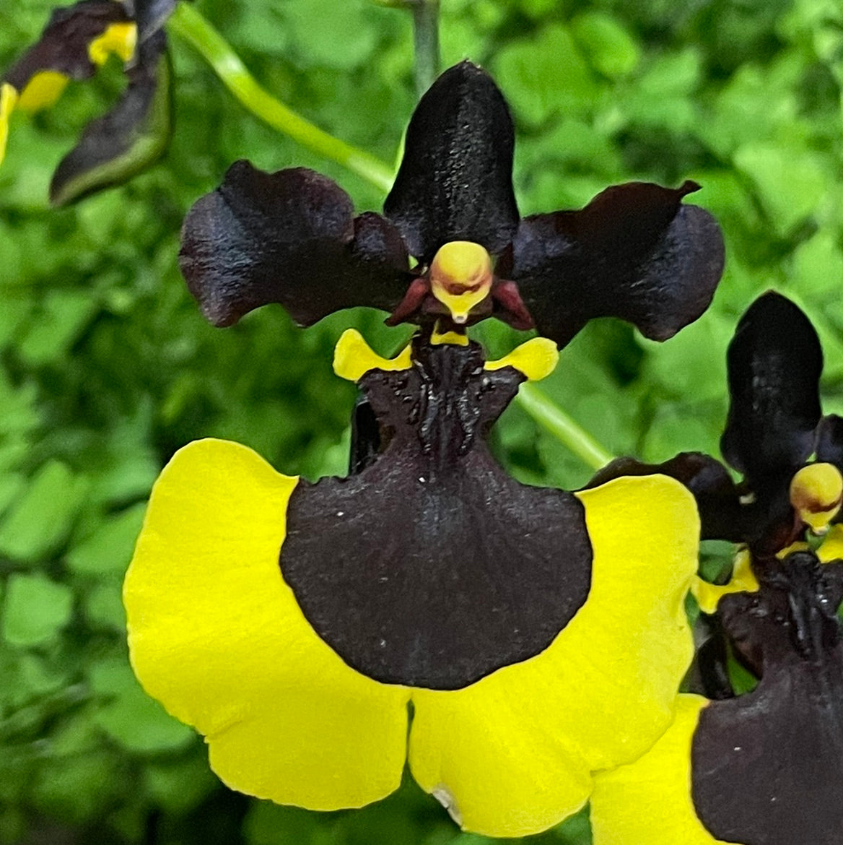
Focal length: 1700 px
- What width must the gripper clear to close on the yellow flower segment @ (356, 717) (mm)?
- Approximately 25 millimeters
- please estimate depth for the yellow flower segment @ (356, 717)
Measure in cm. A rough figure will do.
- Approximately 8 centimeters
